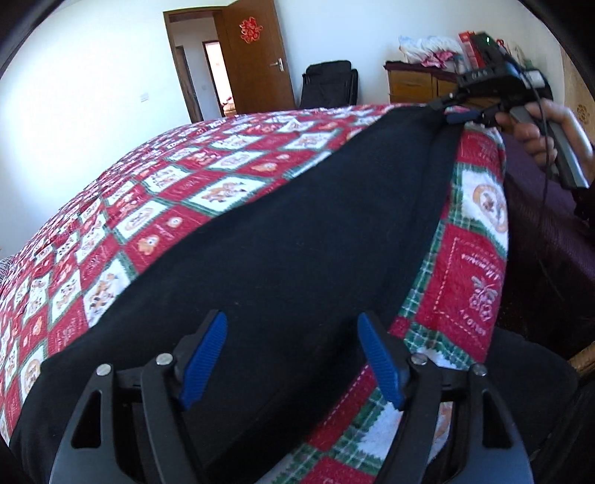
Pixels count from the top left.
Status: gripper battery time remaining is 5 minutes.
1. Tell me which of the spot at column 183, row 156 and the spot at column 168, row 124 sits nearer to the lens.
spot at column 183, row 156
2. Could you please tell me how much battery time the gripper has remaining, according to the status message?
The gripper has 5 minutes of battery time remaining.
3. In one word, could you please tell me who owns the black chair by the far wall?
Unknown
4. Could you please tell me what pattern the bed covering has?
Patchwork-style diamonds with festive motifs
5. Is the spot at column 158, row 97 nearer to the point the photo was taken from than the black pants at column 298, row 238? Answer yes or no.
No.
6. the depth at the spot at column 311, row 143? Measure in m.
0.352
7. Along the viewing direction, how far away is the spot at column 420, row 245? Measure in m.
0.156
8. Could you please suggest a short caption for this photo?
Black garment spread across a bed
